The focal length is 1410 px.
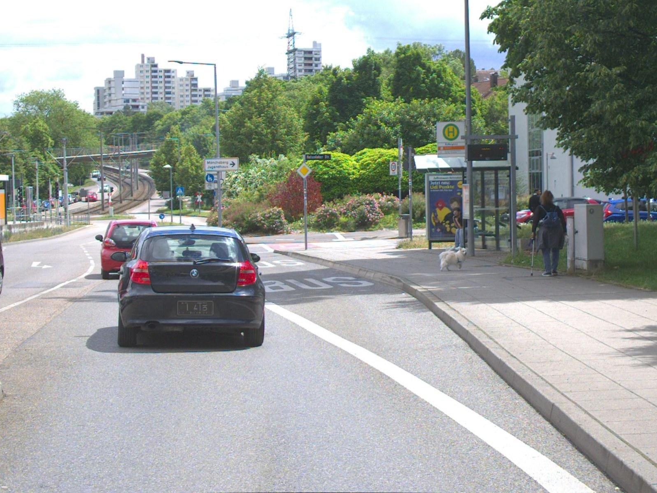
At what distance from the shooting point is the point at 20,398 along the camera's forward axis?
1198 centimetres

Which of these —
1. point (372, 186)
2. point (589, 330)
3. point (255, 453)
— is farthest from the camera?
point (372, 186)

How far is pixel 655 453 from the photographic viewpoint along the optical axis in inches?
331

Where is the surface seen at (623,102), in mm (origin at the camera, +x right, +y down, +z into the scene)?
(4802, -2326, 22965)

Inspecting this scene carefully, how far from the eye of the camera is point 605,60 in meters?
24.1

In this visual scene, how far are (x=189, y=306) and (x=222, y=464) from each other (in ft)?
21.7

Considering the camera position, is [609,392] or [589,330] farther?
[589,330]

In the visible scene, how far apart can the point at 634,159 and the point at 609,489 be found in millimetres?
16396

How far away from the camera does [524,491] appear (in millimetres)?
7899

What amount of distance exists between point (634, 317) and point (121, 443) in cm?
942

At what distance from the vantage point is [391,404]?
453 inches

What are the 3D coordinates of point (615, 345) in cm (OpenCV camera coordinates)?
(295, 101, 1447)

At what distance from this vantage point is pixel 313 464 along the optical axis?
8.75m

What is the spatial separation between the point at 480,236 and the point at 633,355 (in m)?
22.6

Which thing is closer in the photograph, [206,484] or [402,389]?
[206,484]

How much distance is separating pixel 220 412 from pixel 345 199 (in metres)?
65.6

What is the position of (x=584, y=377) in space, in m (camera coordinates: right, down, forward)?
(2.18, 1.11, 11.97)

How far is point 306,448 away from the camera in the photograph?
9.38 m

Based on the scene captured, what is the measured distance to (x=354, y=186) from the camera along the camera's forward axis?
75901 mm

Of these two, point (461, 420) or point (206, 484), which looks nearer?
point (206, 484)

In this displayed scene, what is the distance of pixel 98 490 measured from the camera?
26.2ft

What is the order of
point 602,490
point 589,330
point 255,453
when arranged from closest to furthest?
point 602,490 < point 255,453 < point 589,330

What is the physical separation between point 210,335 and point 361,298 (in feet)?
30.1
